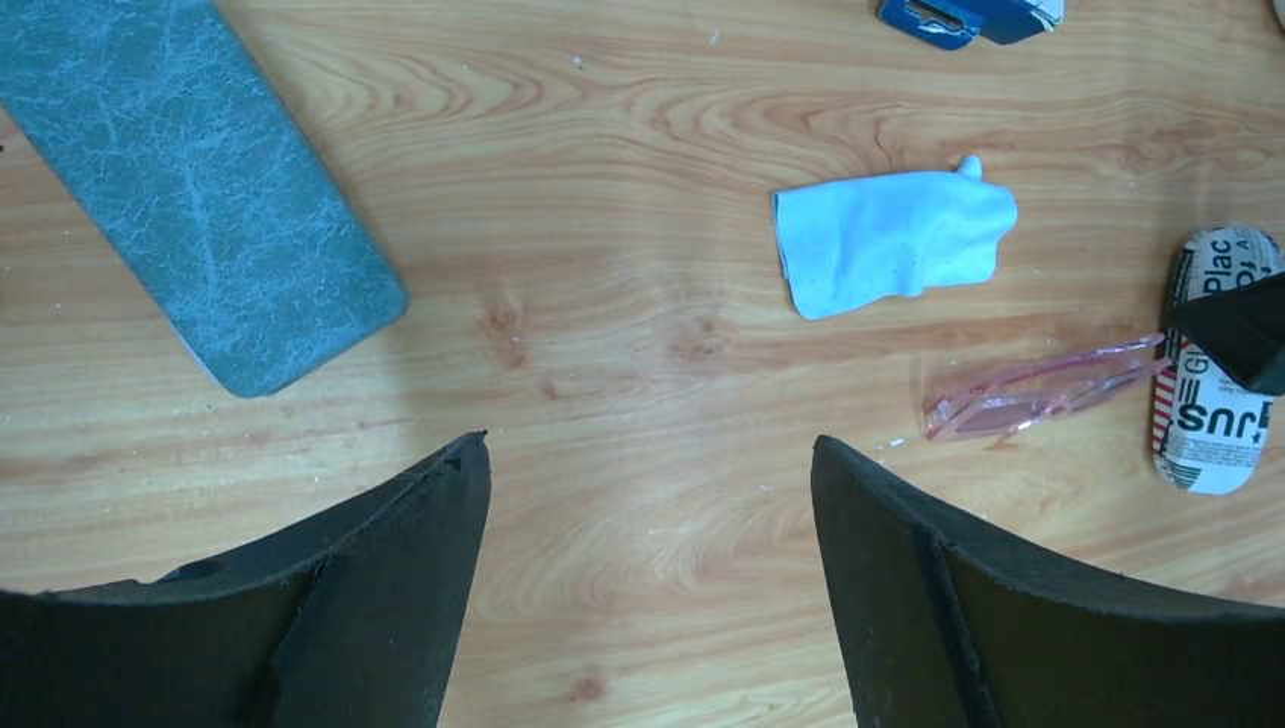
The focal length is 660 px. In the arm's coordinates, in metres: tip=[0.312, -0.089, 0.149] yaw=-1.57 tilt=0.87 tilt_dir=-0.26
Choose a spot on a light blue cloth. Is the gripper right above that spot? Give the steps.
Light blue cloth: at (894, 234)
Where the gripper would land: (549, 390)
Gap right in the image ≈ 0.165 m
Gap up in the image ≈ 0.076 m
Image right, in the arm's axes = (cos(yaw), sin(yaw)) = (cos(-1.57), sin(-1.57)) = (0.001, -1.000)
Image up, in the arm's axes = (-sin(yaw), cos(yaw)) = (1.000, 0.001)
Move = gap right * image right + gap up * image up = 0.165 * (0.001, -1.000) + 0.076 * (1.000, 0.001) = (0.076, -0.165) m
Target = tip + move = (0.312, -0.089) + (0.076, -0.165) = (0.388, -0.254) m
Length of the move = sqrt(0.076^2 + (-0.165)^2) = 0.182 m
Lined up (within 0.02 m)? 0.182 >= 0.02, so no
